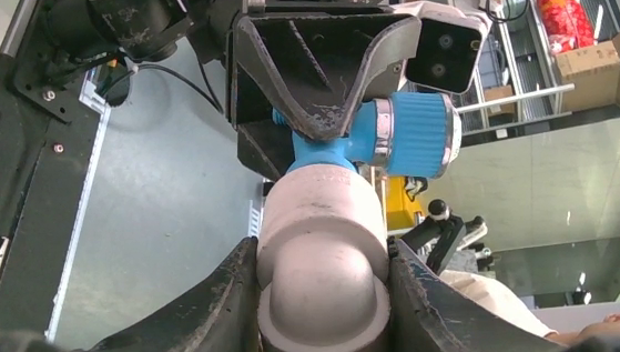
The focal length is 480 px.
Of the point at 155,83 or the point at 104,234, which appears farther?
the point at 155,83

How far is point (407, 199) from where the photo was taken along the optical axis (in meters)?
4.585

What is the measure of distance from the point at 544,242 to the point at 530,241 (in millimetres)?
133

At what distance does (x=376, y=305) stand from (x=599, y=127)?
4565 millimetres

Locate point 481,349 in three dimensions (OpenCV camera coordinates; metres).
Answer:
(0.024, 0.024, 0.065)

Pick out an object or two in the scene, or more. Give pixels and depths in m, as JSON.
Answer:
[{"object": "white fitting", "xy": [318, 211], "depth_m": 0.121}]

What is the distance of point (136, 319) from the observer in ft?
1.834

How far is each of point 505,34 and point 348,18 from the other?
4529 mm

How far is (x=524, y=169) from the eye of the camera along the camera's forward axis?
4413 millimetres

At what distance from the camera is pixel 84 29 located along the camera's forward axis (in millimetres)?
490

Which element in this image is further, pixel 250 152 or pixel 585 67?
pixel 585 67

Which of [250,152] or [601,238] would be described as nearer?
[250,152]

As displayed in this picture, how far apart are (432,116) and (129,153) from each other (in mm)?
490

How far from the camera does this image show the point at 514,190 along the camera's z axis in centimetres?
459.9

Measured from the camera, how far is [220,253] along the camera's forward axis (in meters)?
0.744

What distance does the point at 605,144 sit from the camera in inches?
158.40

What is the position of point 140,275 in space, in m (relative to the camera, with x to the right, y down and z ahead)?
(-0.203, 0.120, 0.578)

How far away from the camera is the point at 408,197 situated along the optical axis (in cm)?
459.9
